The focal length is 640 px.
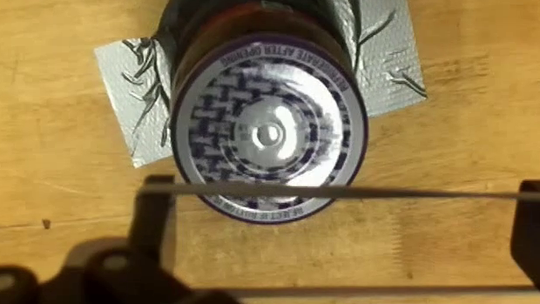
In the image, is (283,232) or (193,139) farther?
(283,232)

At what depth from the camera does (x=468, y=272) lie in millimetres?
390

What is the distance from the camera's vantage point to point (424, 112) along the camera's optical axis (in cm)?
35.3

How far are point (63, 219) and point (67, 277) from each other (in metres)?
0.26

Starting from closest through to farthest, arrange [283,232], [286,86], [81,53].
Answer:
1. [286,86]
2. [81,53]
3. [283,232]

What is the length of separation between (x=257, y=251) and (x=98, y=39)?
15.3 cm

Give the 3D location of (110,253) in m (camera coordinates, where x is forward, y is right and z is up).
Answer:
(0.116, -0.029, -0.018)

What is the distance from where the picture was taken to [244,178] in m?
0.21

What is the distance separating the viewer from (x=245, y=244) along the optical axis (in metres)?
0.38

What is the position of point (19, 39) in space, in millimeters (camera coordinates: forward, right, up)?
(328, -133, 59)

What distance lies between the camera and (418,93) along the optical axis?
13.59 inches

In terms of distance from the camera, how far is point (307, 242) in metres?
0.38

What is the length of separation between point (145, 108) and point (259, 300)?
0.13 m

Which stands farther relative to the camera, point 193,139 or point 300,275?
point 300,275

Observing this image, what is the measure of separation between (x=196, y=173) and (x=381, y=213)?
190mm

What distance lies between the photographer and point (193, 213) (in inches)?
14.54

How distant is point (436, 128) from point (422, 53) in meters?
0.04

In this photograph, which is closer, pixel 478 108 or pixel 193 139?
pixel 193 139

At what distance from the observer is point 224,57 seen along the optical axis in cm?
19.3

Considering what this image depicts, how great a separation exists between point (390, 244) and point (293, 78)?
0.21m

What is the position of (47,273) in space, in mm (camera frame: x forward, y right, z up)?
(379, -133, -73)

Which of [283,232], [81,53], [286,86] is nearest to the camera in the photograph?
[286,86]

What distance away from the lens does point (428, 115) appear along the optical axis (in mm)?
354
